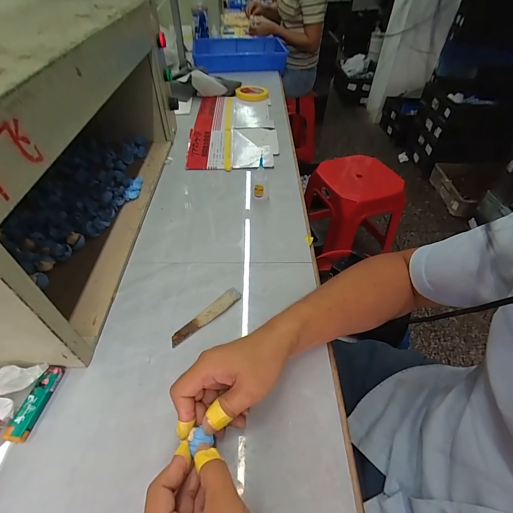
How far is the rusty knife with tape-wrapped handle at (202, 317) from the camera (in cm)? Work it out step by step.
Edge pixels: (172, 345), (238, 291)
Actual size ≈ 12.3 cm
Apparent size = √((238 - 172)² + (345 - 291)²) = 85 px
Focal length ≈ 300 px
Distance from the camera = focal length × actual size / apparent size = 300 × 12.3 / 85 = 43.4 cm
